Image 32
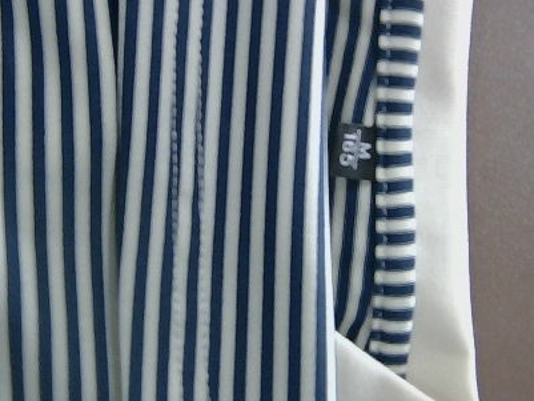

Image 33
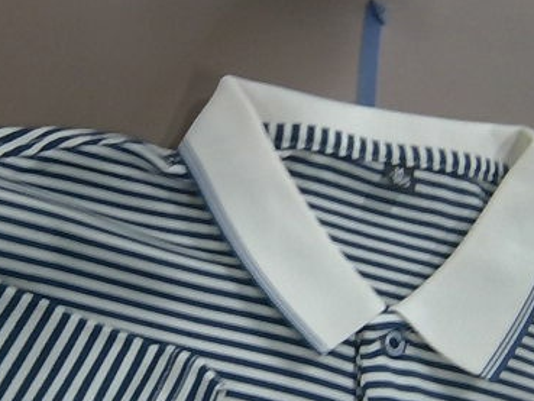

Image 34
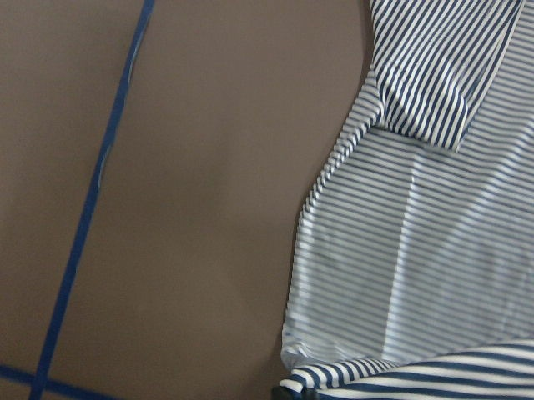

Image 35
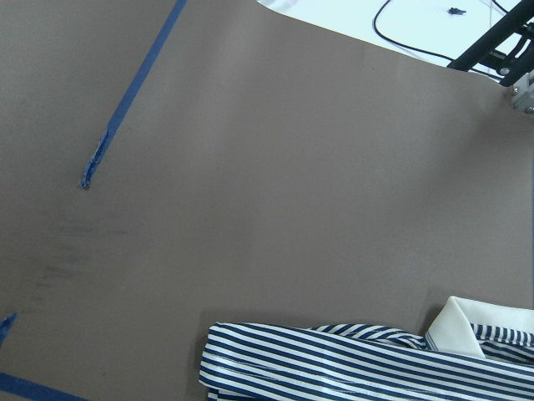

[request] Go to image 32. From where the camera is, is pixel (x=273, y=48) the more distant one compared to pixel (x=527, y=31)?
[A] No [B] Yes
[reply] A
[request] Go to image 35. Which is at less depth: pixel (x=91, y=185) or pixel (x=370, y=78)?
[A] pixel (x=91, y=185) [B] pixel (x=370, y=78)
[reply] A
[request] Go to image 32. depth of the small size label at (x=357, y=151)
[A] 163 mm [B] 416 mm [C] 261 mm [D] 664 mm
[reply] A
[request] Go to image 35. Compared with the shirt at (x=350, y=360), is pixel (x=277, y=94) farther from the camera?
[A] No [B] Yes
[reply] B
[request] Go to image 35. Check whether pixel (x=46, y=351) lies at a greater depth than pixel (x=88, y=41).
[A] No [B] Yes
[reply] A
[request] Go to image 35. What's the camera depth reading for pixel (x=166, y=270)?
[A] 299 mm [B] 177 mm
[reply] A
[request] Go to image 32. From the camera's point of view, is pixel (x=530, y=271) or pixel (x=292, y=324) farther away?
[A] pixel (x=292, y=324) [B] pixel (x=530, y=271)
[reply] B
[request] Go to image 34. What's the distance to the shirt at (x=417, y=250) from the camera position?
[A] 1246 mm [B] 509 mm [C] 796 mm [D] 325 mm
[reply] D
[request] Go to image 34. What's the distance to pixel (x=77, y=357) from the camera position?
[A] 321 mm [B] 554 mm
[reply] A
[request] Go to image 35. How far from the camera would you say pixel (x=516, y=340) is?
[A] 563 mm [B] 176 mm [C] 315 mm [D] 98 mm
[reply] C
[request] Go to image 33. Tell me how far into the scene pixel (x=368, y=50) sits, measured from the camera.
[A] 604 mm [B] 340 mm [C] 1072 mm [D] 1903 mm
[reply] B
